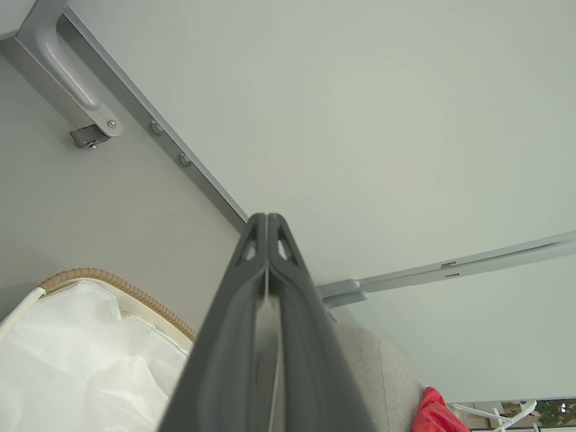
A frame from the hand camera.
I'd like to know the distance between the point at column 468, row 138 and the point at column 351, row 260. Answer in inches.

Close to 16.4 in.

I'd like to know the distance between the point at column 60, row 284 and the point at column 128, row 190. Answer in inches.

Close to 12.1 in.

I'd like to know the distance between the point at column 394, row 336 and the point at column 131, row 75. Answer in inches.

Close to 44.7 in.

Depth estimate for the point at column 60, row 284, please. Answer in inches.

Its depth is about 11.5 in.

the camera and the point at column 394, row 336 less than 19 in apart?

No.

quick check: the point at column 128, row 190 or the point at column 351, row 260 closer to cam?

The point at column 128, row 190, it seems.

